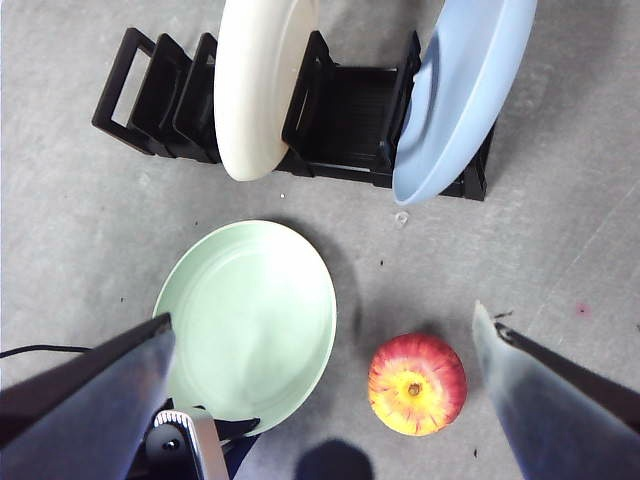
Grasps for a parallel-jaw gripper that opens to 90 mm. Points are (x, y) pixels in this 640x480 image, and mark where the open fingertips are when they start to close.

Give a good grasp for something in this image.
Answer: [[404, 322], [438, 447]]

